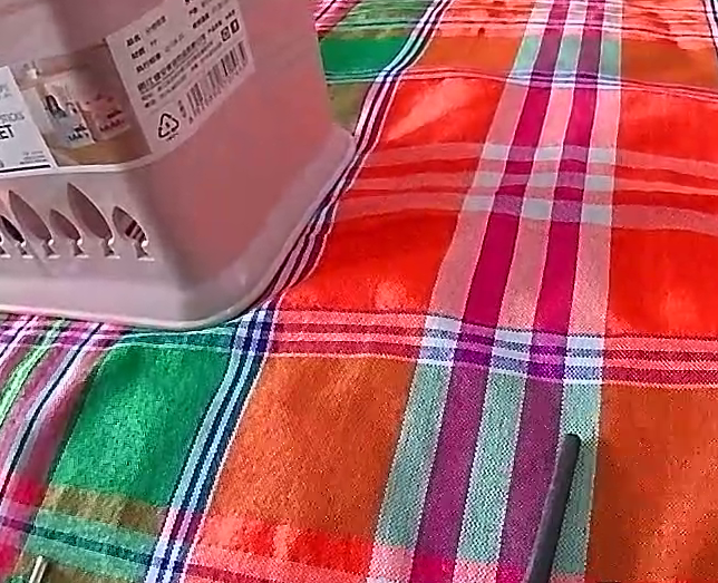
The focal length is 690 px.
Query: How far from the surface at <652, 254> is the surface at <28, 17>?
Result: ~6.5 in.
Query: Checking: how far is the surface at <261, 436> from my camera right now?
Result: ~6.2 in.
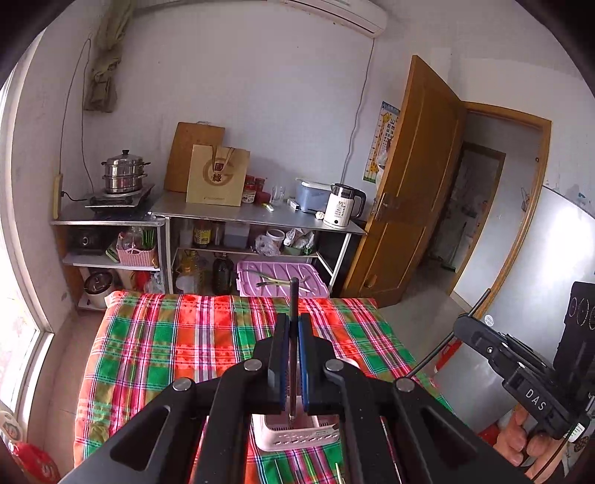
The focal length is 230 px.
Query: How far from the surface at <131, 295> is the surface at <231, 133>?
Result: ~45.7 in.
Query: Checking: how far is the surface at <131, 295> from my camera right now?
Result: ~19.0 in.
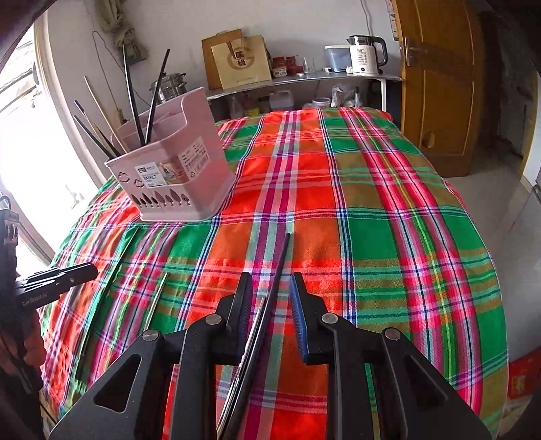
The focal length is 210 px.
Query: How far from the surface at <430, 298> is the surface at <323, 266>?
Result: ~3.8 in.
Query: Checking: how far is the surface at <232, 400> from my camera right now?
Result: ~4.1 in.
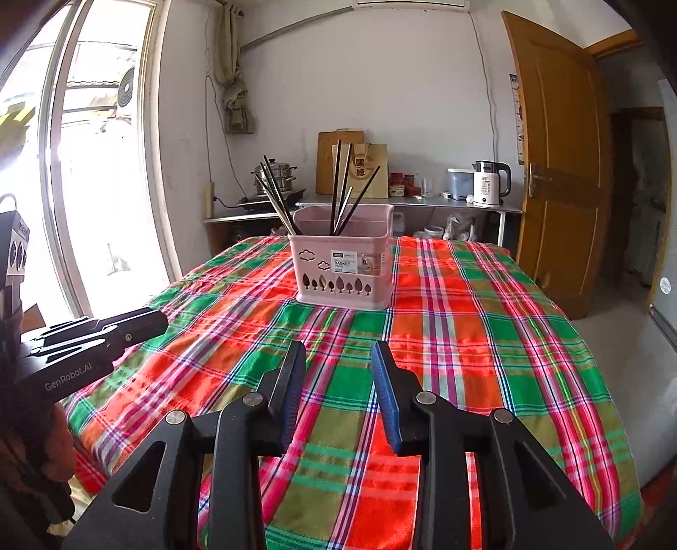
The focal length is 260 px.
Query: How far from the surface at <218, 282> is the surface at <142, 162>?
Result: ~47.5 in.
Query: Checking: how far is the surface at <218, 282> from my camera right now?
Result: ~19.6 in.
